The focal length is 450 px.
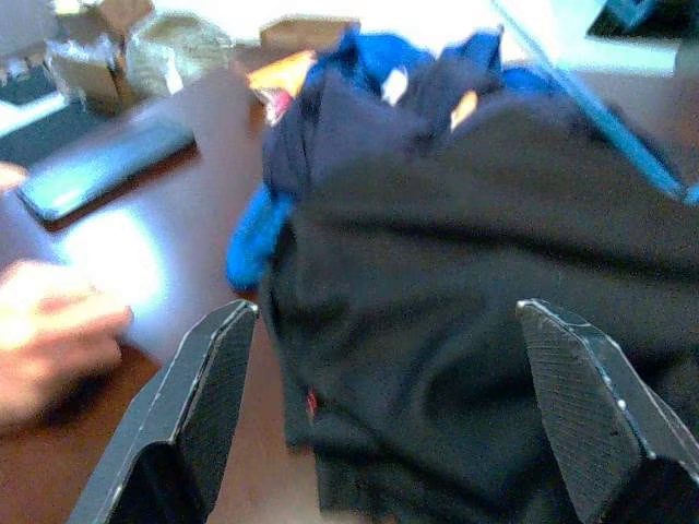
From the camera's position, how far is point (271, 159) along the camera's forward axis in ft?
1.106

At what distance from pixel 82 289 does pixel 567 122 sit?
1.086 ft

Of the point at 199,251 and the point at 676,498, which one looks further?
the point at 199,251

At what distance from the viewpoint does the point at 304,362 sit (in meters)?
0.202

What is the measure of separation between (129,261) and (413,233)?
10.02 inches

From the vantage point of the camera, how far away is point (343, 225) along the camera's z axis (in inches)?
8.47

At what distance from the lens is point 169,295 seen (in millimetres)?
321

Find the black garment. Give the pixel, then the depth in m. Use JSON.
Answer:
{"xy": [471, 305], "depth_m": 0.190}

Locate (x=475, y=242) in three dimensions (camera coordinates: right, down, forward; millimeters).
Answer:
(58, -8, 207)

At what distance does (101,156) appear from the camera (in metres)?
0.477

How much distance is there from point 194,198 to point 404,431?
0.317 metres

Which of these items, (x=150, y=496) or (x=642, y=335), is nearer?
(x=150, y=496)

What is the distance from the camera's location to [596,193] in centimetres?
22.2

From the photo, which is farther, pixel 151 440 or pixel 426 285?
pixel 426 285

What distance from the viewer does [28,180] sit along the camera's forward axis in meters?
0.463

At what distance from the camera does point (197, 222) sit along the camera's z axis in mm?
382

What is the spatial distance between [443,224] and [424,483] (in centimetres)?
11.1

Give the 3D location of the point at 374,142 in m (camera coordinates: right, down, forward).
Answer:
(0.016, -0.087, 0.329)
